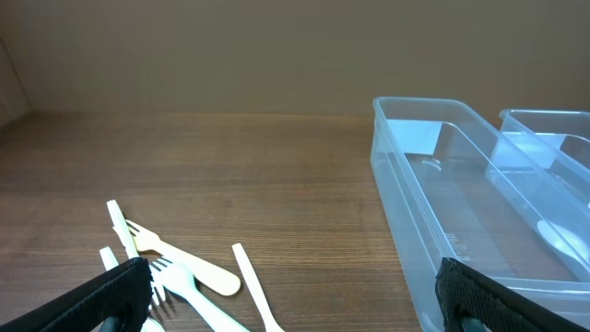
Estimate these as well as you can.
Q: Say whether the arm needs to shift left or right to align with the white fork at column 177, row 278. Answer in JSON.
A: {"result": "left"}
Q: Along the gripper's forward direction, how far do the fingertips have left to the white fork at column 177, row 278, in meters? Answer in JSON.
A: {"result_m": 0.125}
